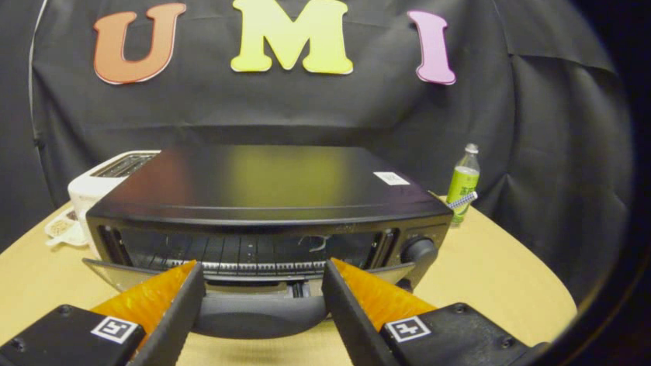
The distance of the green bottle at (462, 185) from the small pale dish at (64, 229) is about 0.819 m.
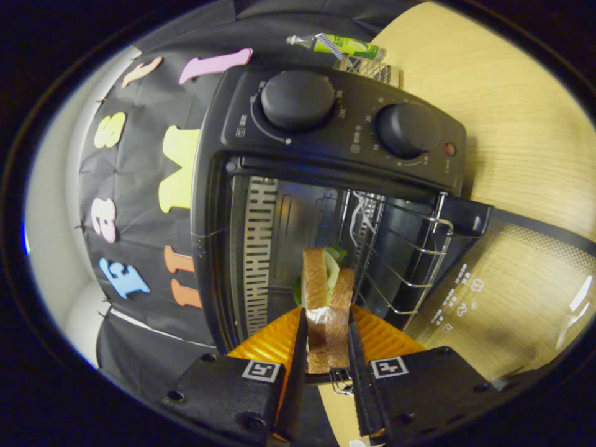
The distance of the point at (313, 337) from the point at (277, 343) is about 0.029 m.
